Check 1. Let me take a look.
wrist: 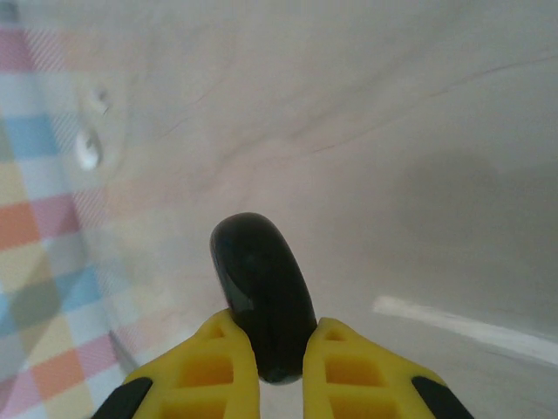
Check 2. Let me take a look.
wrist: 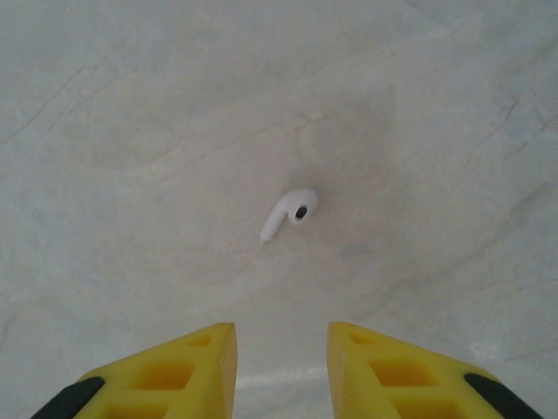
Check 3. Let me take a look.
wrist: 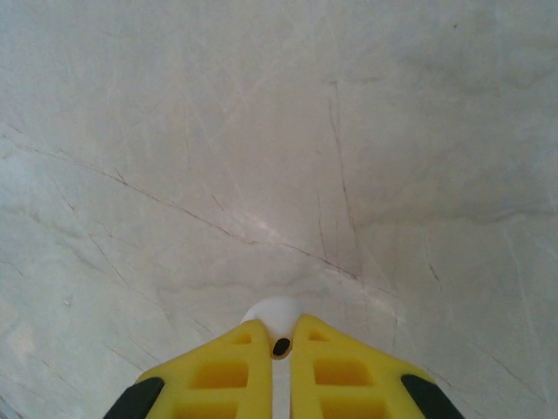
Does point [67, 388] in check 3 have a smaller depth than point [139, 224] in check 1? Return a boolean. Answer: True
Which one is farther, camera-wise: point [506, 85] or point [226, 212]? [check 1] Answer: Point [226, 212]
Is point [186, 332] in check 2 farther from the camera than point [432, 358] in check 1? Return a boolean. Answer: True
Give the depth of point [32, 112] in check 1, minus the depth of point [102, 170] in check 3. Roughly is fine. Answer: 23 inches
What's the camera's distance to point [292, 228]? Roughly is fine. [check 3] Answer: About 4 inches
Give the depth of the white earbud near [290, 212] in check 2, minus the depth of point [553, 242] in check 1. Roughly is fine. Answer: 2 inches
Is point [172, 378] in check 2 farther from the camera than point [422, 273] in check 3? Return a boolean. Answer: False
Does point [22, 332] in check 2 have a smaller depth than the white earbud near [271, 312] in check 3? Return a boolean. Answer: False
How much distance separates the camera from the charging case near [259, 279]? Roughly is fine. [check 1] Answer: About 3 inches
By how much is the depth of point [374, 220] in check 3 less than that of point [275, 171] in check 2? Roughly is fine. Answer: 2 inches
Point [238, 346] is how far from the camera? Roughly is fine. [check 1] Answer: About 3 inches
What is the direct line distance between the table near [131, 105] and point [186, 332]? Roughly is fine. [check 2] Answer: About 5 inches
